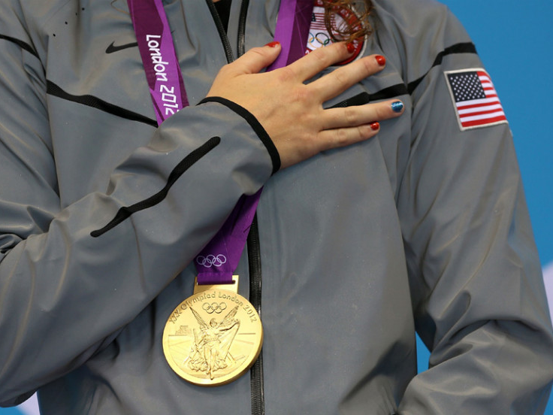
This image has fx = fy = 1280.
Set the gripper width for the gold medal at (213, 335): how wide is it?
It measures about 8.0 cm.

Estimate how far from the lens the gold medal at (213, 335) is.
The depth is 106.7 cm.

